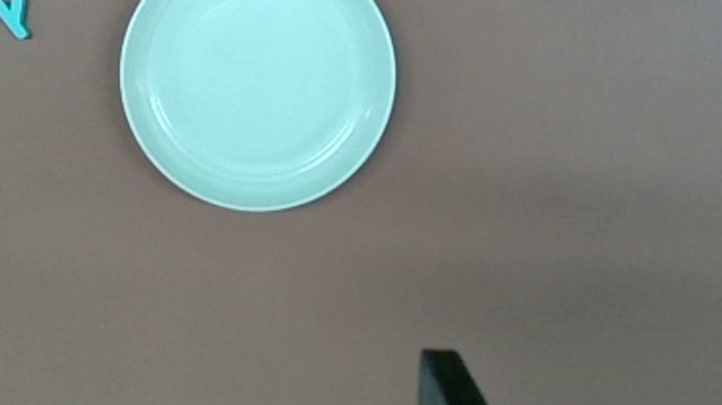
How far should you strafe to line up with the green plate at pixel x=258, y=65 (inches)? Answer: Estimate: 0.7 inches to the right.
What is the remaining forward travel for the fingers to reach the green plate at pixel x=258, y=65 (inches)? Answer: 16.2 inches from the fingertips.
